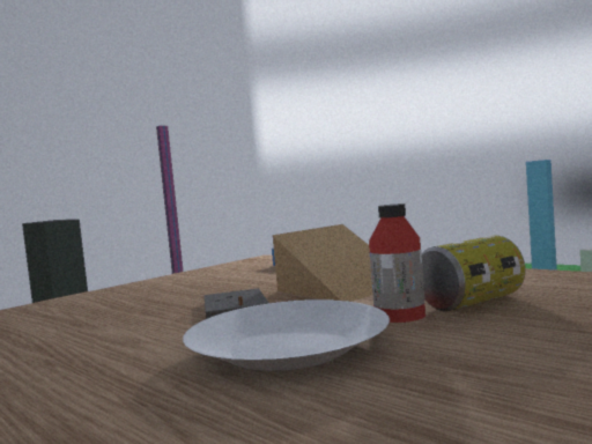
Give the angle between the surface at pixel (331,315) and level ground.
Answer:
roughly 29°
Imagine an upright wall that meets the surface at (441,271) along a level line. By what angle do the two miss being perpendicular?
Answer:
roughly 90°
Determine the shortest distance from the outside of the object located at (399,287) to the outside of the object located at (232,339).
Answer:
roughly 23 millimetres
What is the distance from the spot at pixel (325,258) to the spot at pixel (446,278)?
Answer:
roughly 222 millimetres
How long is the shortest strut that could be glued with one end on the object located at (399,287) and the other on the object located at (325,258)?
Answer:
roughly 70 millimetres
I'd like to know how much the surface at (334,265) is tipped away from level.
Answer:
roughly 30°
